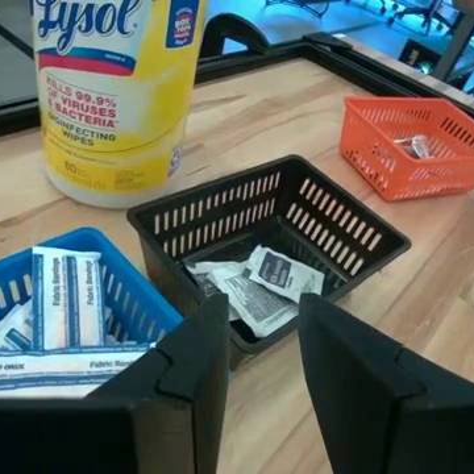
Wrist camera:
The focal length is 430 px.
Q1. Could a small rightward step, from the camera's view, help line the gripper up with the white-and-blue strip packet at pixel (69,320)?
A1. no

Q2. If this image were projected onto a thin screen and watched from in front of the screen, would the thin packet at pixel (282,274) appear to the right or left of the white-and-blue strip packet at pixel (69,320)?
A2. right

